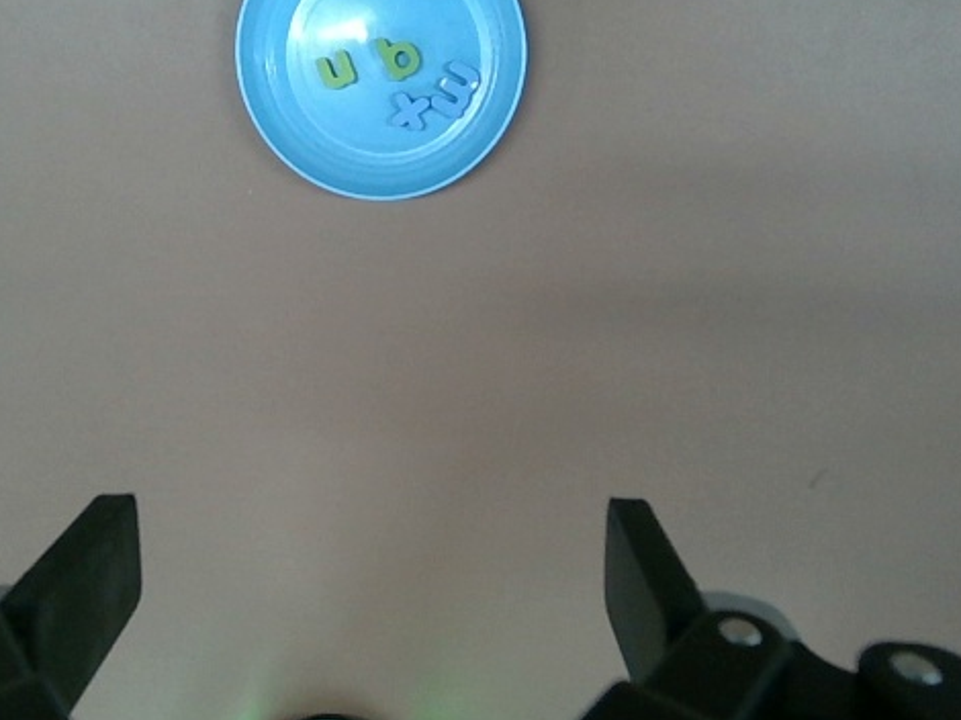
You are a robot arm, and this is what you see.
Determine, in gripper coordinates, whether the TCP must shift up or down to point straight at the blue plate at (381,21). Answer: up
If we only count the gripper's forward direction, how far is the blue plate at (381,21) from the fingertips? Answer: 40.7 centimeters
